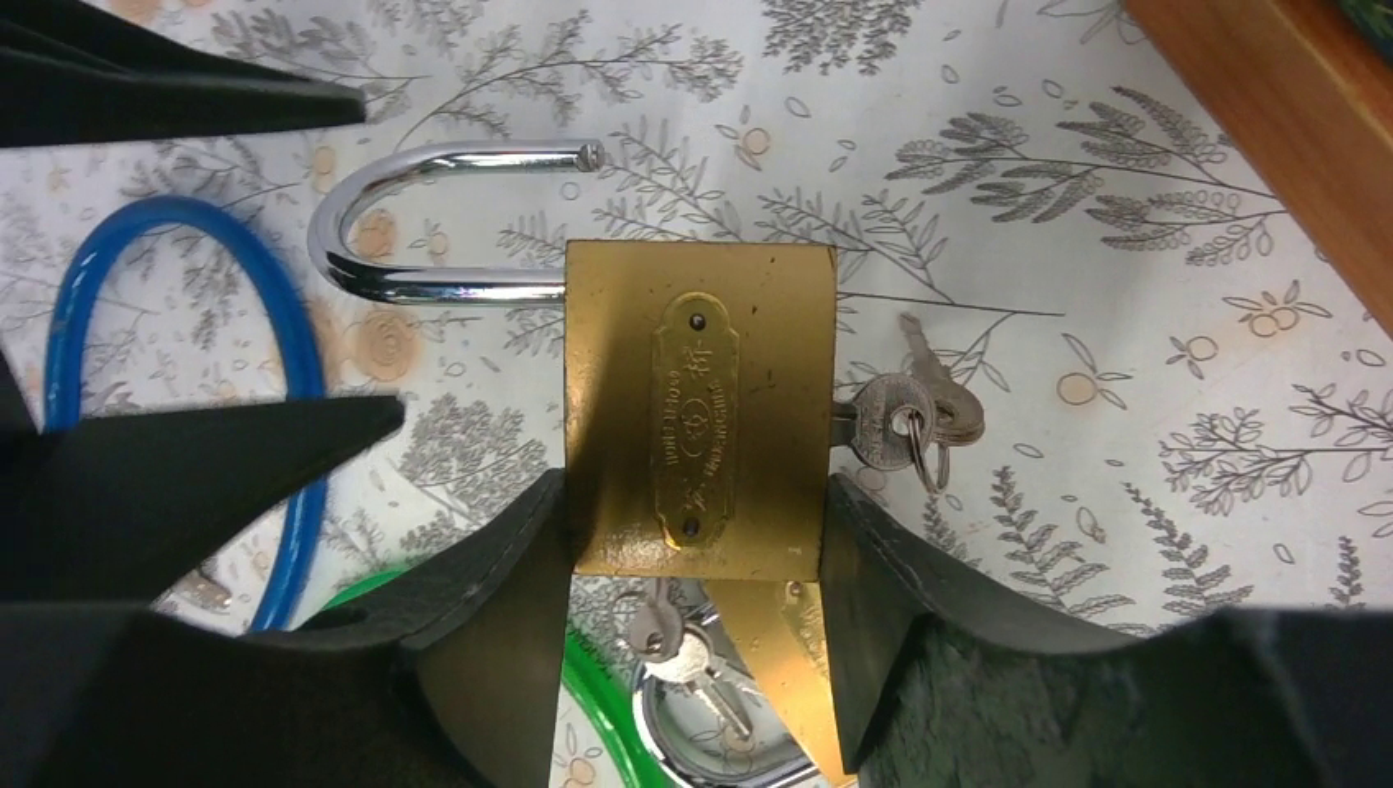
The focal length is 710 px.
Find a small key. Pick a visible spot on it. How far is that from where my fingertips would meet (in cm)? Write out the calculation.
Where the fingertips would meet: pixel (699, 489), depth: about 14.9 cm
Small key: pixel (892, 394), depth: about 14.6 cm
Forward = object depth - fingertip depth = 14.6 - 14.9 = -0.3 cm
Right of the fingertips: about 4.0 cm
Down from the fingertips: about -2.0 cm
Total distance = sqrt(forward^2 + right^2 + down^2) = sqrt((-0.3)^2 + 4.0^2 + (-2.0)^2) = 4.5 cm
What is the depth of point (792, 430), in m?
0.132
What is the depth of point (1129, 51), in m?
0.165
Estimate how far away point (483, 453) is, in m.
0.245
